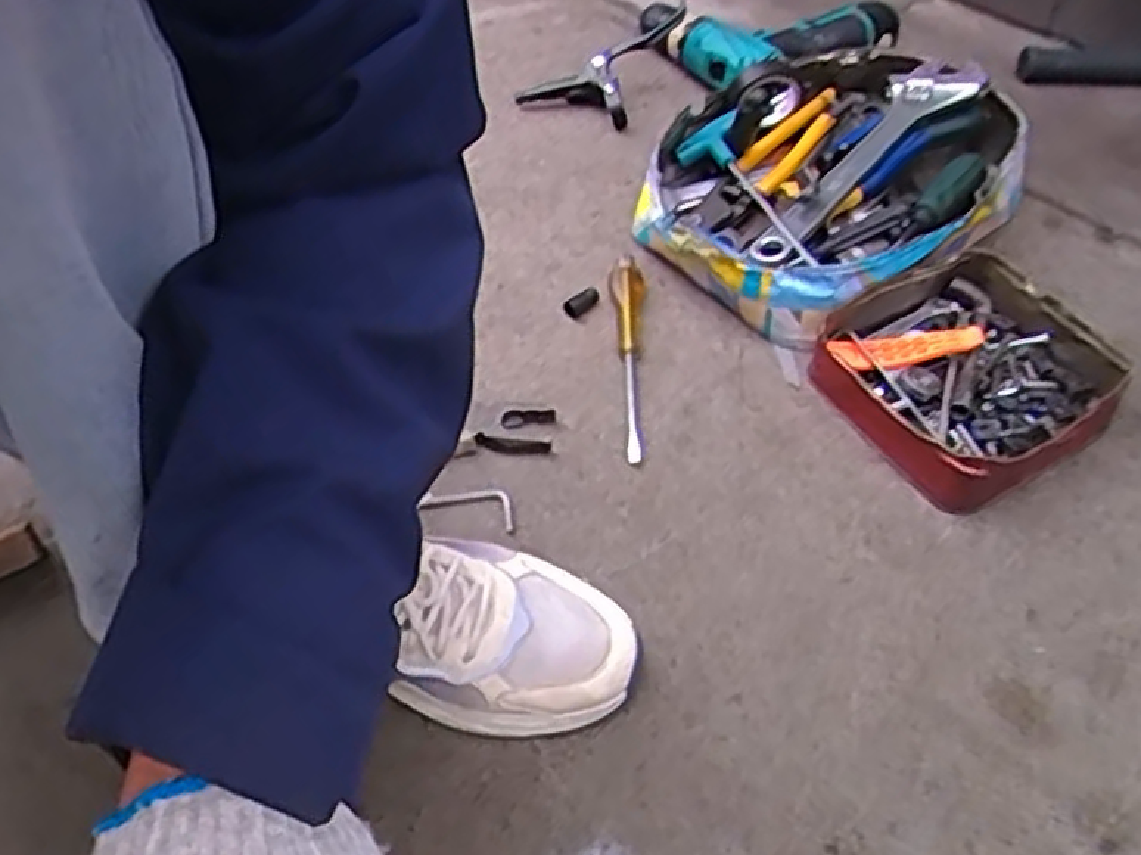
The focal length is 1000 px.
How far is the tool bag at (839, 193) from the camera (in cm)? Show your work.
Endpoints: (635, 203), (1019, 200)
Physical span ≈ 31.2 cm
Span in pixels = √((1019 - 635)² + (203 - 200)²) = 384 px
Depth = focal length · physical span / span in pixels = 1000 · 31.2 / 384 = 81.2 cm
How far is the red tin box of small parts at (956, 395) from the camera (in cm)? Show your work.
Endpoints: (880, 287), (1058, 463)
Physical span ≈ 17.1 cm
Span in pixels = √((1058 - 880)² + (463 - 287)²) = 250 px
Depth = focal length · physical span / span in pixels = 1000 · 17.1 / 250 = 68.4 cm
